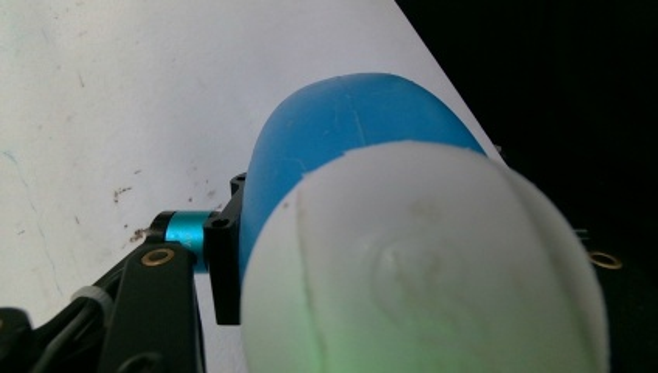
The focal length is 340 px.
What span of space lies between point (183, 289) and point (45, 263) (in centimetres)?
22.3

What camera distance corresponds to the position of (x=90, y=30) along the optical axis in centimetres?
26.6

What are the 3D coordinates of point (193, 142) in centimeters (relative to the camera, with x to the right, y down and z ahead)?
(-9.7, -3.2, 24.0)

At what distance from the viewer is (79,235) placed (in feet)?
0.753

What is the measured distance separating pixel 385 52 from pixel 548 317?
0.225m

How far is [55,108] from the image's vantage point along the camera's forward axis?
0.828ft

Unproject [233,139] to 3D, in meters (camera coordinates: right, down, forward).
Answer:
(-0.068, -0.034, 0.240)

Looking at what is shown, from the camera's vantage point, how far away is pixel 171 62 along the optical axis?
0.256 metres

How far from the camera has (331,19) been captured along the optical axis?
25.8cm

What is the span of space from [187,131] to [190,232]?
16.2cm

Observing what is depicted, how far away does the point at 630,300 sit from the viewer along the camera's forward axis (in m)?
0.074

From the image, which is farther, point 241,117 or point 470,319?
point 241,117

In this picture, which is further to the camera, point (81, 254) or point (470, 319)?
point (81, 254)

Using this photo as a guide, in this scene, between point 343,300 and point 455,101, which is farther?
point 455,101

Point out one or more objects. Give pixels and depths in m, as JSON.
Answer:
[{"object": "turquoise metal collar", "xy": [183, 233], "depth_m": 0.102}, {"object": "brass-coloured screw", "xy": [159, 257], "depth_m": 0.087}]

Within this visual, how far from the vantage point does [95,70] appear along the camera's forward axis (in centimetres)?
25.8

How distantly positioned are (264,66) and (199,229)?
0.591ft

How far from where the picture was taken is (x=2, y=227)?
0.234m
